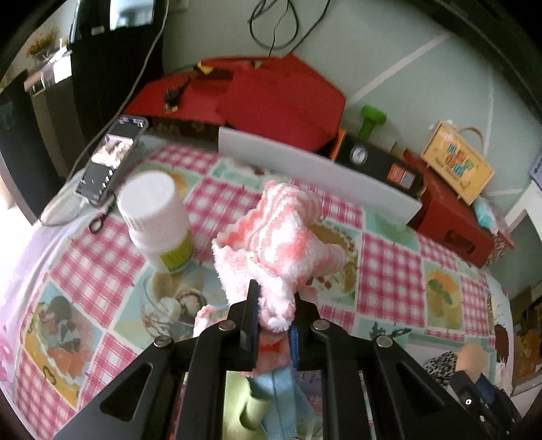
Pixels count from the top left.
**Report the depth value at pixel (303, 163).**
It's roughly 33.9 cm from the lens.

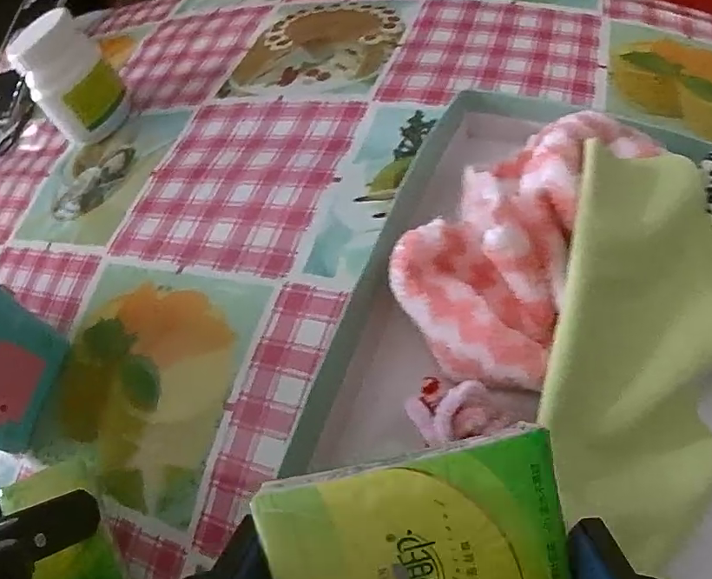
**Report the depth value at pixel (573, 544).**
It's roughly 9.6 cm from the lens.

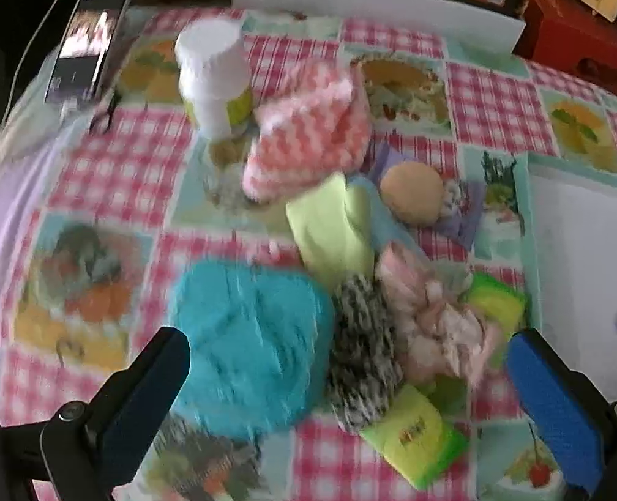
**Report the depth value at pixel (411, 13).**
It's roughly 40.4 cm from the lens.

